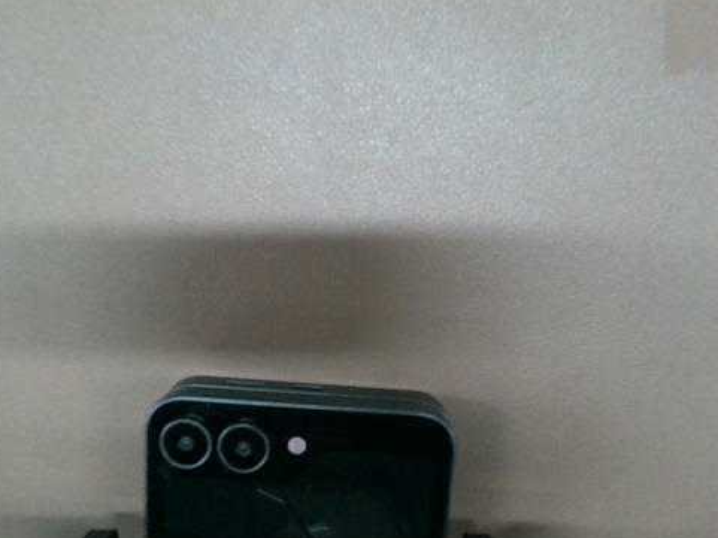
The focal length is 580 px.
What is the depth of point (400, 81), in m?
0.126
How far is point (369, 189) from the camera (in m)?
0.131
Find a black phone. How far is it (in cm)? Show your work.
Location: (302, 535)
Opposite edges: (145, 527), (447, 527)
Size in pixels = 447 − 145 = 302 px
Actual size ≈ 7.1 cm
Distance = focal length × actual size ÷ size in pixels = 580 × 7.1 ÷ 302 = 13.6 cm
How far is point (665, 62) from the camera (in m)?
0.124
